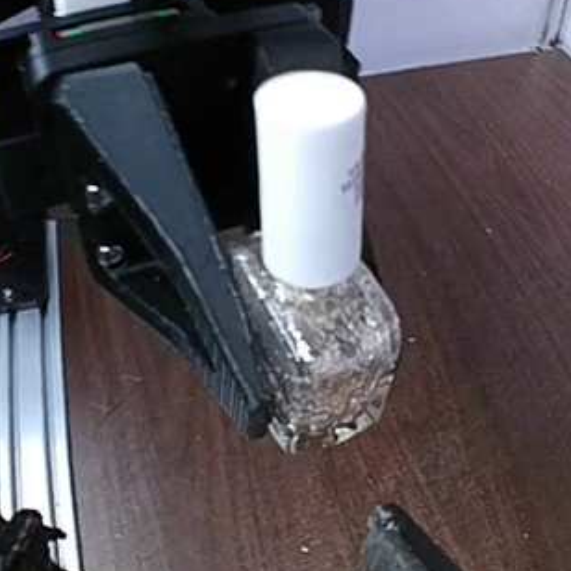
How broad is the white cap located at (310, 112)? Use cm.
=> Just about 1.5 centimetres.
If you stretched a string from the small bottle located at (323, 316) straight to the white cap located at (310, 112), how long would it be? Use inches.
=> ~1.4 inches
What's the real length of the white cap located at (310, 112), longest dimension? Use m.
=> Roughly 0.034 metres.
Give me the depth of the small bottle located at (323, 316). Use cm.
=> It's roughly 9.9 centimetres from the lens.
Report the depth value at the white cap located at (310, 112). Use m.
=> Estimated at 0.083 metres.
